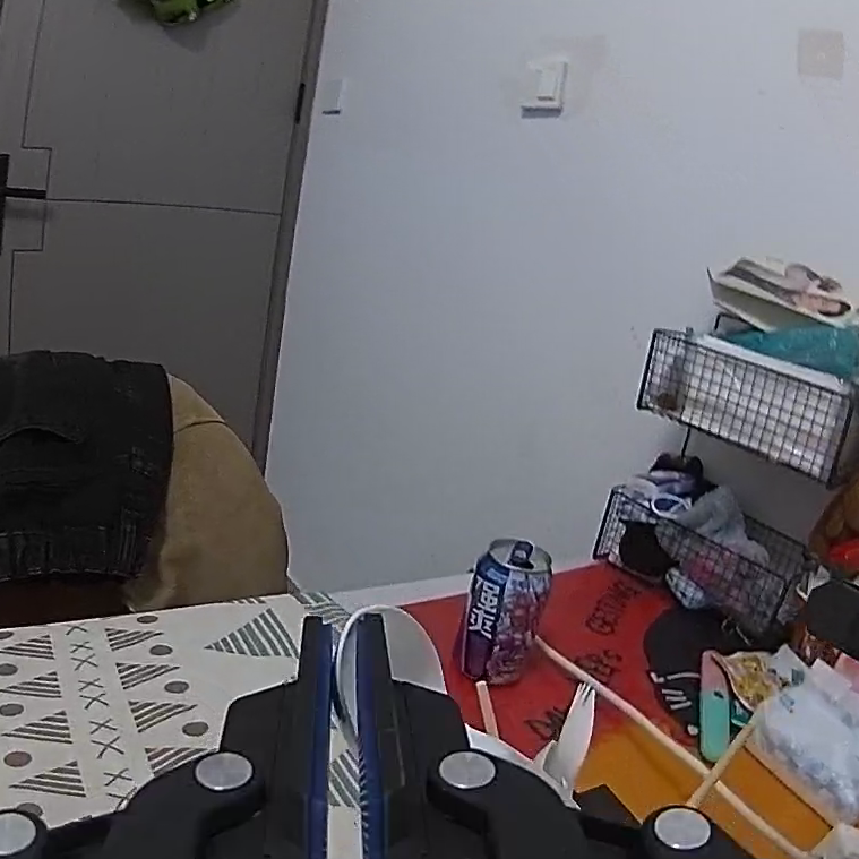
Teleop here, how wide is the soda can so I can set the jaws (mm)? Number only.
59
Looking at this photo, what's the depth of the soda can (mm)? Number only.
520
